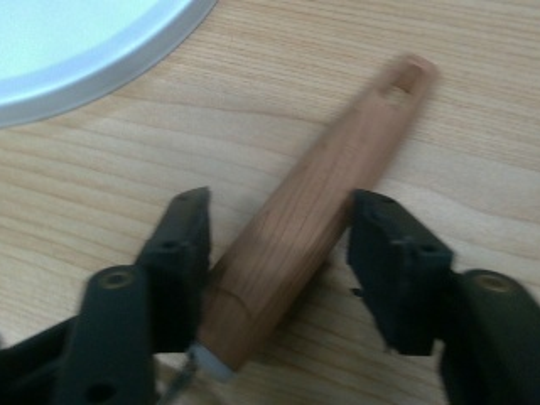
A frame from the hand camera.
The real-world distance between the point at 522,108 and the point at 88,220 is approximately 16.0 centimetres.
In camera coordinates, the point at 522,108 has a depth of 13.9 centimetres.
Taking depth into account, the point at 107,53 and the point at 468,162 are 13.4 centimetres apart.
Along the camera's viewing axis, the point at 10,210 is 12.2 centimetres out.
